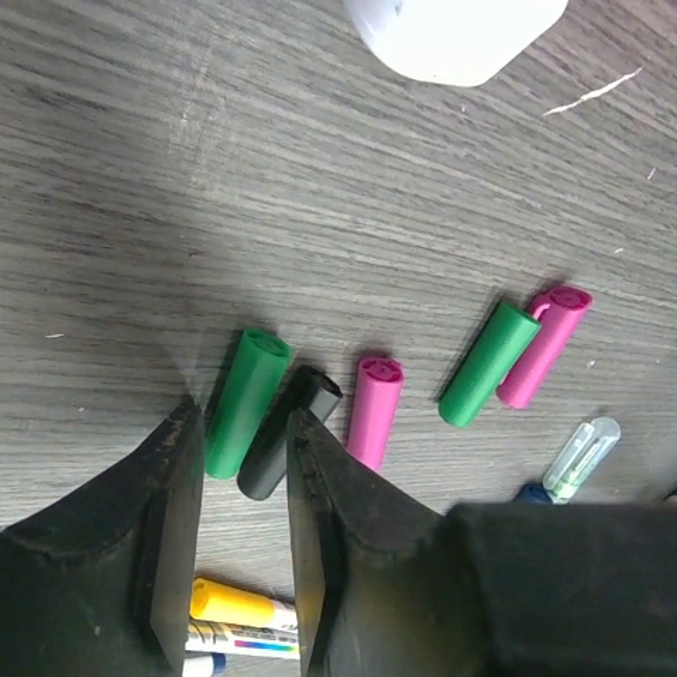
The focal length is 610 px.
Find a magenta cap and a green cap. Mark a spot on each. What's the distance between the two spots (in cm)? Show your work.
Magenta cap: at (560, 306), depth ~ 16.9 cm
Green cap: at (511, 330), depth ~ 16.5 cm
Difference across the image ~ 1.7 cm
Depth difference = 16.9 - 16.5 = 0.4 cm
Straight-line distance = sqrt(difference across the image**2 + depth difference**2) = sqrt(1.7**2 + 0.4**2) = 1.7 cm
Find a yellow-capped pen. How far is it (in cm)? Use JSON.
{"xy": [223, 605], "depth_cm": 20.2}
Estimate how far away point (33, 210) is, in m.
0.101
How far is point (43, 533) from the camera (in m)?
0.073
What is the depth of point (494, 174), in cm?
13.8
